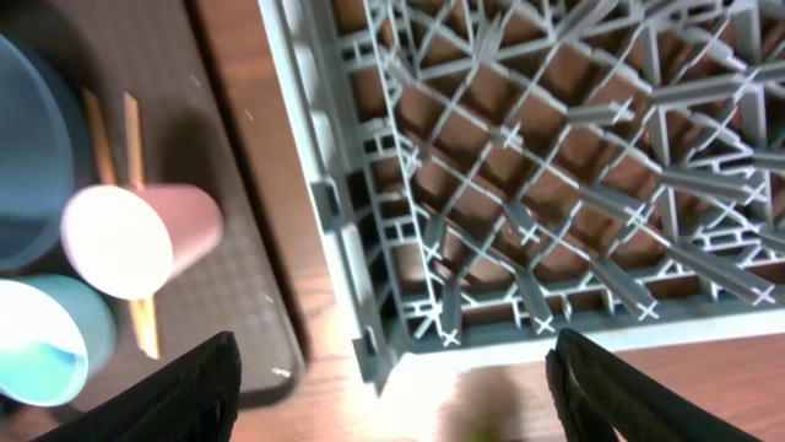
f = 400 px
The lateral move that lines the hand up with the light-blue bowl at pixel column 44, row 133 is 30.6 centimeters left.
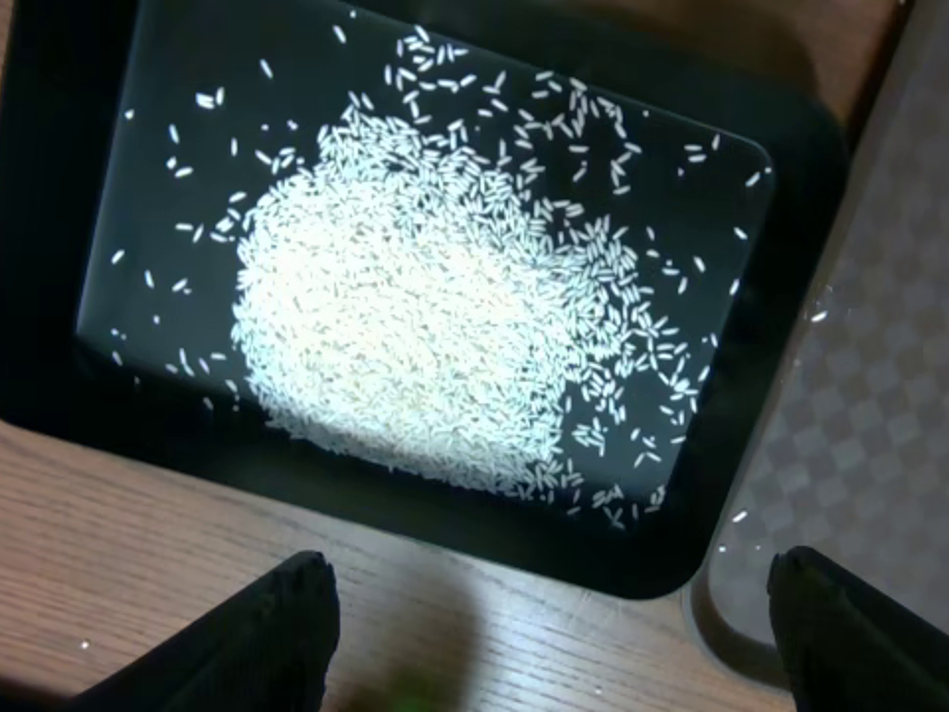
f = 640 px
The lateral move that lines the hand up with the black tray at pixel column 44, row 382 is 19.0 centimeters left.
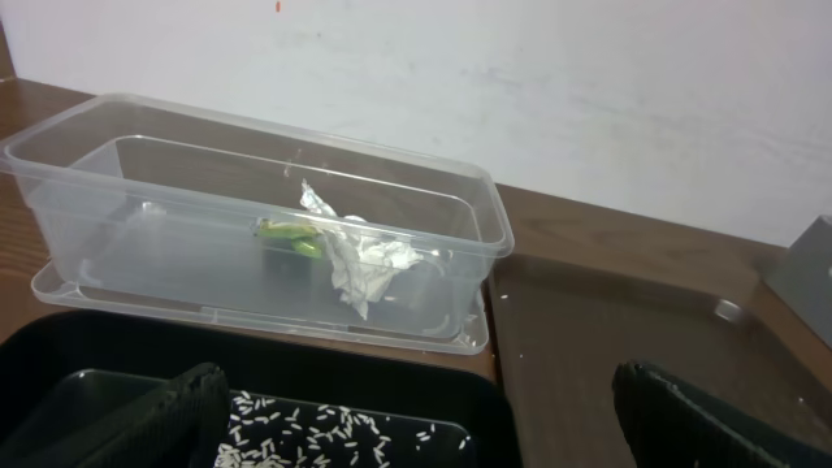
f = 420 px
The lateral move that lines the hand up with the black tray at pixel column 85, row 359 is 19.7 centimeters left.
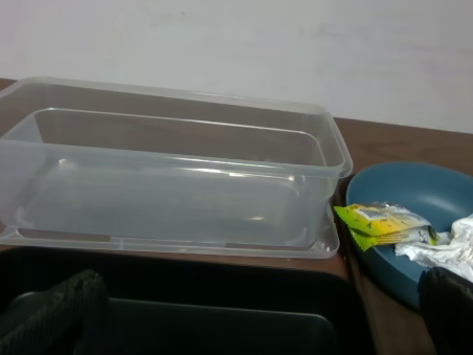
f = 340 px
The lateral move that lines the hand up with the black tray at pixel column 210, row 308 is 3.9 centimeters left.
